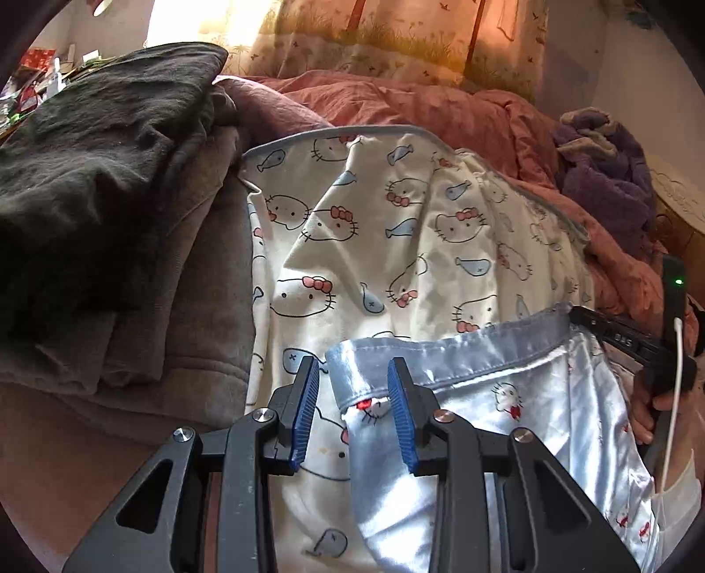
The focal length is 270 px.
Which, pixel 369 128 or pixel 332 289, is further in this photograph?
pixel 369 128

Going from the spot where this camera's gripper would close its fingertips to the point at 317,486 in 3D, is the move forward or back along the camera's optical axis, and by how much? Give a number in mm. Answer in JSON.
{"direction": "back", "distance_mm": 27}

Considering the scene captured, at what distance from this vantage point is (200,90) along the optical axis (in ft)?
0.383

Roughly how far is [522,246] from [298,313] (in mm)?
243

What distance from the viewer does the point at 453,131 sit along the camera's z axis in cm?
46.5

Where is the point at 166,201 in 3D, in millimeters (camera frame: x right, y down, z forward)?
(-83, -42, 96)

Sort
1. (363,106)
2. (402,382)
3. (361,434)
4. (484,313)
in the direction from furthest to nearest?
(363,106)
(484,313)
(361,434)
(402,382)

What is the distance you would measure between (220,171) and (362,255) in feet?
0.406

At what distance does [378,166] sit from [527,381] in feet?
0.707

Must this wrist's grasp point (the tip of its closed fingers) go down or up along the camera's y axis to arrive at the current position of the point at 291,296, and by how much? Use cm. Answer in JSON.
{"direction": "up", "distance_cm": 3.3}

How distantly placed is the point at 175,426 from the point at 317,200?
0.193 m

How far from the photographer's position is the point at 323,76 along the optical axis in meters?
0.560

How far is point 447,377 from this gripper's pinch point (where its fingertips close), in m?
0.062

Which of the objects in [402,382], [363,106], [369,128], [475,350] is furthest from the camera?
[363,106]

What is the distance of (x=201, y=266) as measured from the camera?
137mm

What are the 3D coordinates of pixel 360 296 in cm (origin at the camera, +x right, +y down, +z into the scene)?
(0.7, 0.2, 19.4)

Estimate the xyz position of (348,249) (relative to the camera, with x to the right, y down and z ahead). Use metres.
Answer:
(-0.002, -0.033, 0.202)

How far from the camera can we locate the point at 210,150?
15.3 cm

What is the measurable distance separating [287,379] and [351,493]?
0.069m

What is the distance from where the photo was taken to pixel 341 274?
19.2 centimetres

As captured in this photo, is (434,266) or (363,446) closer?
(363,446)

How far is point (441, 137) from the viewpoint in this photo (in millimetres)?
460

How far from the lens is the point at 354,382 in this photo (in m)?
0.135

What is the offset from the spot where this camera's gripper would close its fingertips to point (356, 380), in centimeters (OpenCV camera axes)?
(0.3, 1.0, 0.5)

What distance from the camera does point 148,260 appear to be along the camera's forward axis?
0.280 feet

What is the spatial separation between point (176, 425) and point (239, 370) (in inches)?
1.66
